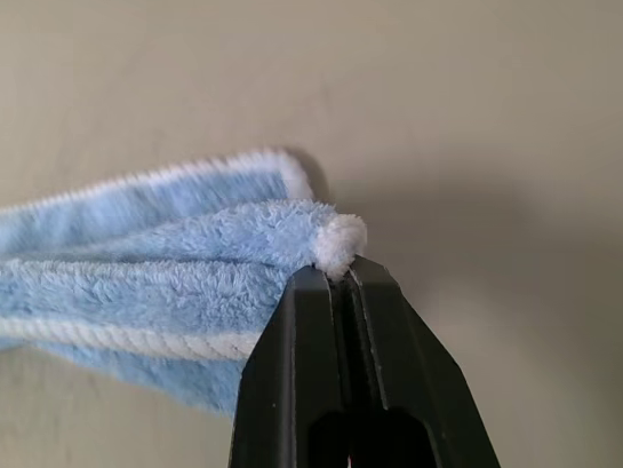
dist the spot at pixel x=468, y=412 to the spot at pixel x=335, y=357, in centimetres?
~1.9 centimetres
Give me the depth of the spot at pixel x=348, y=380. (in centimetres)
~6.9 centimetres
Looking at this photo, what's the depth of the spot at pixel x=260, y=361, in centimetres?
~6.7 centimetres
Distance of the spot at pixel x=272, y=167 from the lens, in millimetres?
~144 millimetres
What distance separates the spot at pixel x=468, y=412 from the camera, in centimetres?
~6.2 centimetres
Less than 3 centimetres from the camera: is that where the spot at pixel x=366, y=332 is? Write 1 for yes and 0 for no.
0
